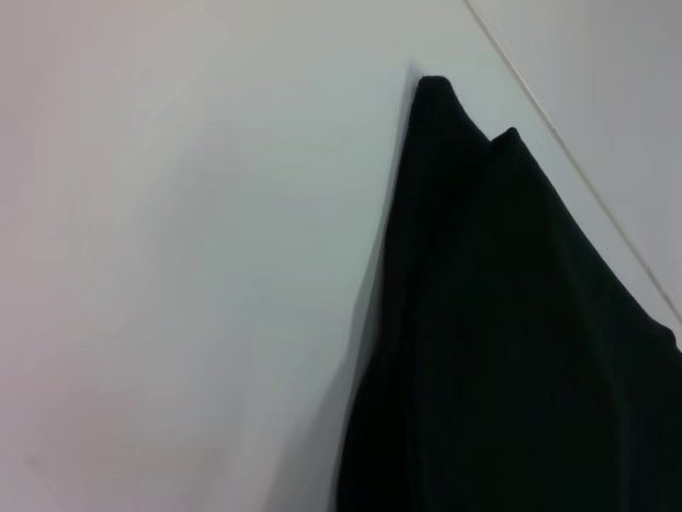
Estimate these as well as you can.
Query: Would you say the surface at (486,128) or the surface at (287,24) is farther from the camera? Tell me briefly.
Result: Probably the surface at (486,128).
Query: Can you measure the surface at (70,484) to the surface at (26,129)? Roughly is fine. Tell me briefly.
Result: roughly 8 cm
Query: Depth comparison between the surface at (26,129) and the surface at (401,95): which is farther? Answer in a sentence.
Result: The surface at (401,95) is more distant.
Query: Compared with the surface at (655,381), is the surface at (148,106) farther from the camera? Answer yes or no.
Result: no
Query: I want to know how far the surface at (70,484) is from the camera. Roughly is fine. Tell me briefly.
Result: 13 cm.
